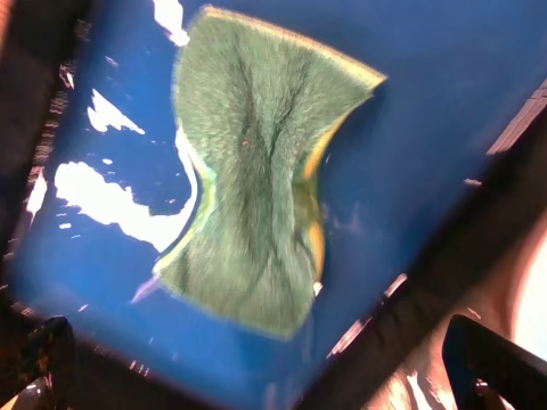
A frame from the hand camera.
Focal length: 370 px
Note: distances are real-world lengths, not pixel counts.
need distance the spot at 54,358 to the spot at 467,23
Reply in plain English. -> ~6.7 inches
Which is nearest the camera out of the spot at 432,279 and the spot at 467,23? Reply in plain English. -> The spot at 467,23, by the look of it.
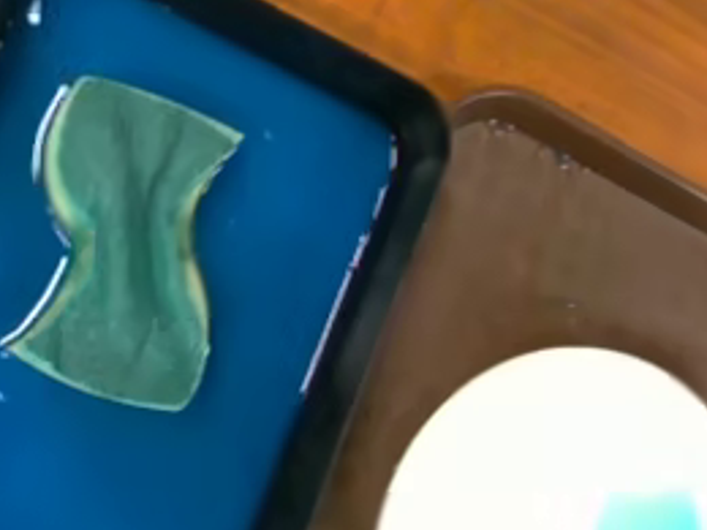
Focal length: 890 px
need distance the spot at 289,457 to the spot at 77,346
Reply in plain English. -> ~4.0 inches
Which is nearest the camera out of the spot at 77,346 and the spot at 248,373? Reply in plain English. -> The spot at 77,346, by the look of it.
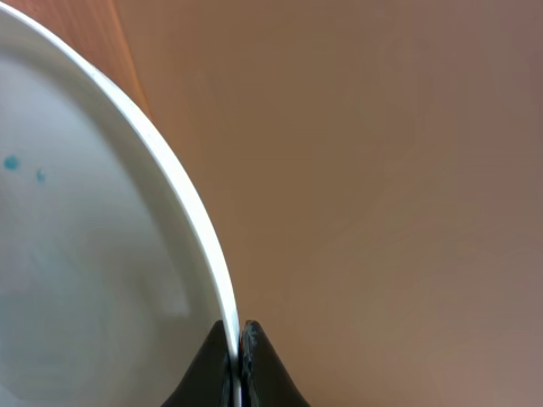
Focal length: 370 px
need distance the spot at 243,240 to the spot at 422,131
Reply in plain English. -> ~12.0 inches
Which is nearest the camera out of the spot at 463,124 and the spot at 2,185? Reply in plain English. -> The spot at 2,185, by the look of it.
